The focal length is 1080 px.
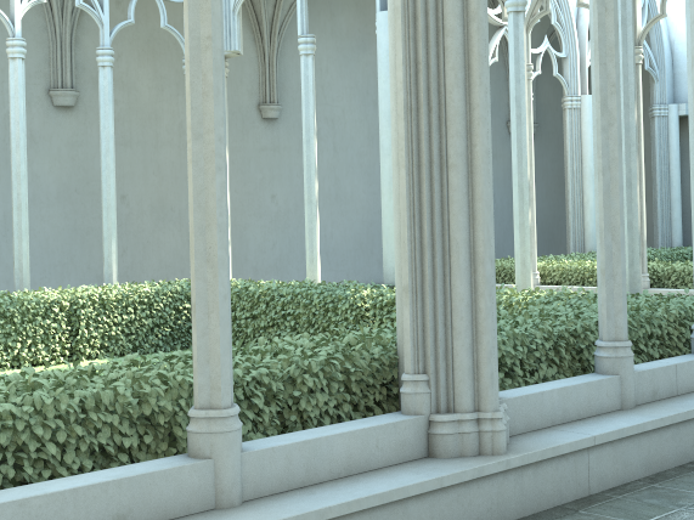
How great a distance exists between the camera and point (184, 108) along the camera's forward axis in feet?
65.9

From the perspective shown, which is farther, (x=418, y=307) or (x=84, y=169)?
(x=84, y=169)

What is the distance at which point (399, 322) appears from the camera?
6244 millimetres

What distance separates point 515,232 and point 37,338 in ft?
18.3

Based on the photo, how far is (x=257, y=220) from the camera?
21333 millimetres

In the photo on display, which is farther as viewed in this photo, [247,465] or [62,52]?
[62,52]

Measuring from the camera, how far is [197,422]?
4.92m

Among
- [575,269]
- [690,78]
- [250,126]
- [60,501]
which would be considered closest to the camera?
[60,501]

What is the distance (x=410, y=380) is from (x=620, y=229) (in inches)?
84.9

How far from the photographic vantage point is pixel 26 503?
14.0 feet

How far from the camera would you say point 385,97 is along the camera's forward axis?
1233cm

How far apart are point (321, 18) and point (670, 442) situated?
55.4ft

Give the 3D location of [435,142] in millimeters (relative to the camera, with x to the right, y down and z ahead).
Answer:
(484, -642, 5883)

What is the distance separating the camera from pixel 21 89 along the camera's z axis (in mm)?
13283

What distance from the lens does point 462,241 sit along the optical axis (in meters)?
5.90

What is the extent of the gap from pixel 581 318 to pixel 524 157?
373 centimetres

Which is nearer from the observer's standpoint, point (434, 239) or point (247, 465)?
point (247, 465)

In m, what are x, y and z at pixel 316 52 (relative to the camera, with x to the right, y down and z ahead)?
(-0.64, -4.34, 22.42)

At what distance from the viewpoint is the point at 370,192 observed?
77.2 ft

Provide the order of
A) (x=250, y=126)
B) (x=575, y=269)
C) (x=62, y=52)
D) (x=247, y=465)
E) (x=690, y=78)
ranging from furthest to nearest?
(x=250, y=126)
(x=62, y=52)
(x=575, y=269)
(x=690, y=78)
(x=247, y=465)

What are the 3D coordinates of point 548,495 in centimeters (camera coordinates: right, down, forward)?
(113, 132, 615)

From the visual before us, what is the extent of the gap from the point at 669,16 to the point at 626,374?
771 inches

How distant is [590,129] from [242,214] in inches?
279
